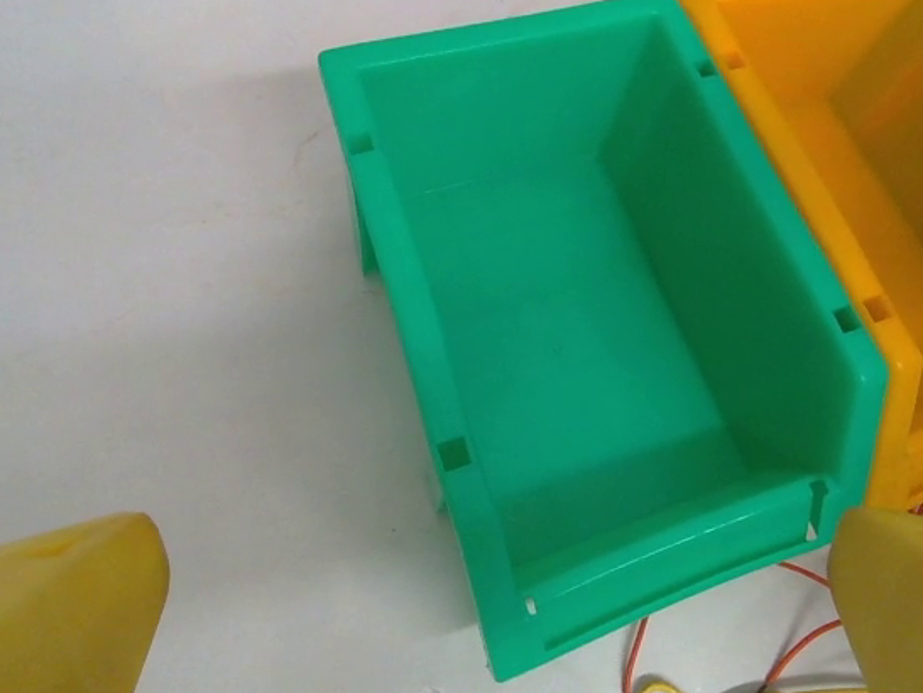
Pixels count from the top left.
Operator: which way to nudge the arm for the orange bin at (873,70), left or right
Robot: right
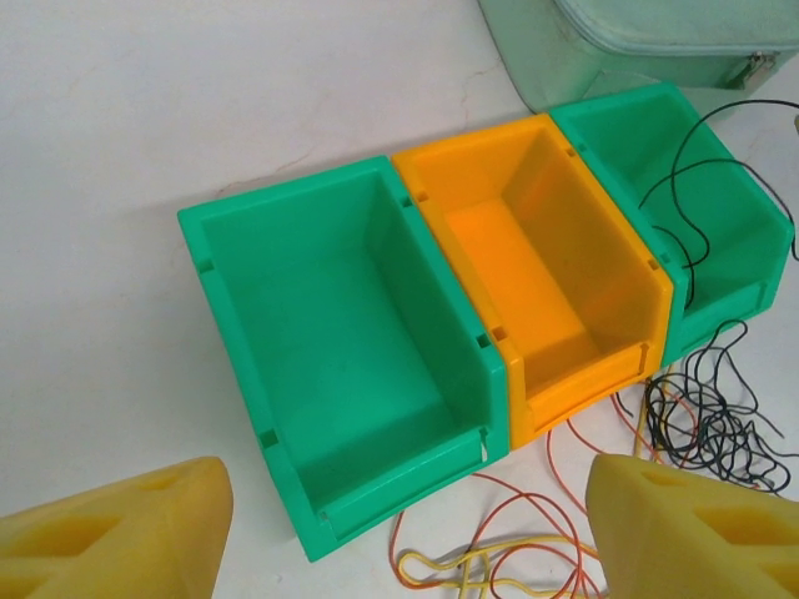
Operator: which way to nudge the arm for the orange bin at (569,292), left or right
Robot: right
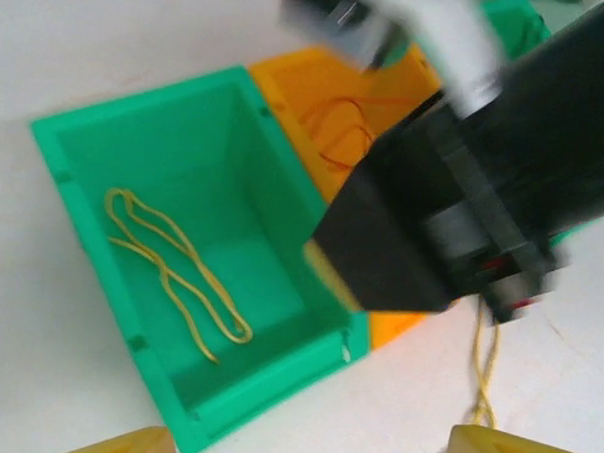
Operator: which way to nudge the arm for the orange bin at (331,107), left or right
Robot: right
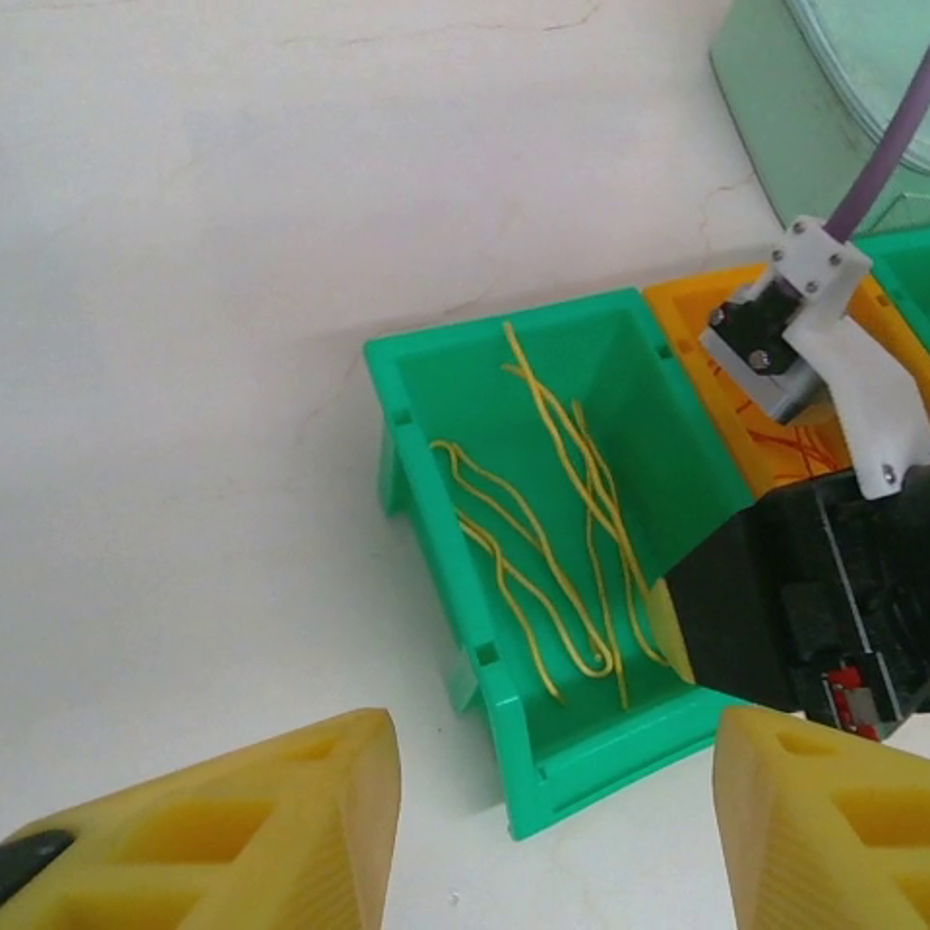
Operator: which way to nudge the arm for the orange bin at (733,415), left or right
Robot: right
